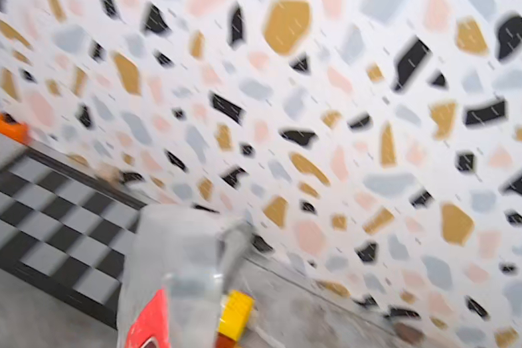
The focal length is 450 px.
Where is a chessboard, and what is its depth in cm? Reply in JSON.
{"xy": [44, 220], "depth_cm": 62.5}
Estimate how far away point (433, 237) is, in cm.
61.1
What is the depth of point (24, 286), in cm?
59.9
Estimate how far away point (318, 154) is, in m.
0.611
